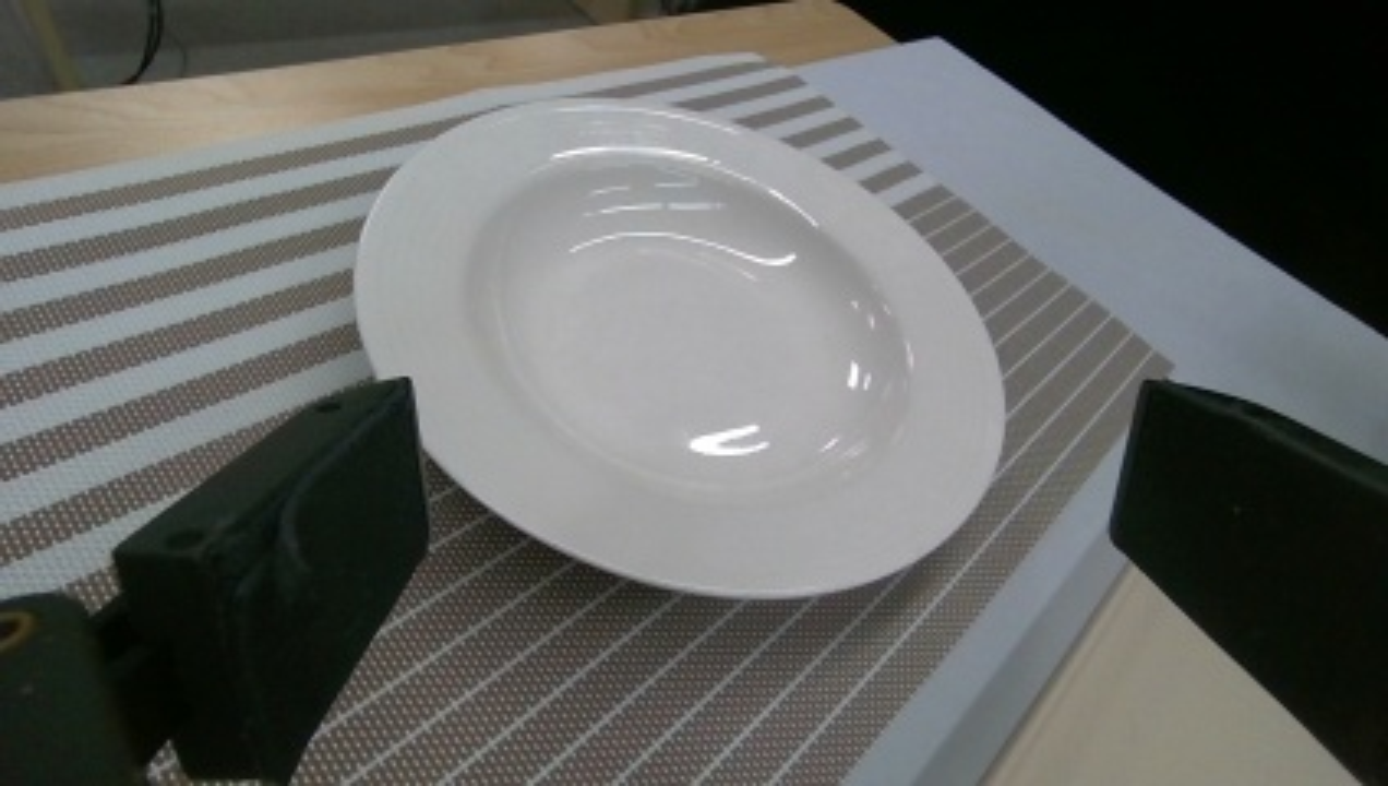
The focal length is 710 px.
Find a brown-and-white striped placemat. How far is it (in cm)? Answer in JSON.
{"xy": [162, 329], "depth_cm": 21.0}
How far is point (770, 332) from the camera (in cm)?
27.2
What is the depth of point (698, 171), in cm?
29.1
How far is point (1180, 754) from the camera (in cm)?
21.2
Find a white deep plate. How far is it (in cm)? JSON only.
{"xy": [689, 329], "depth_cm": 26.1}
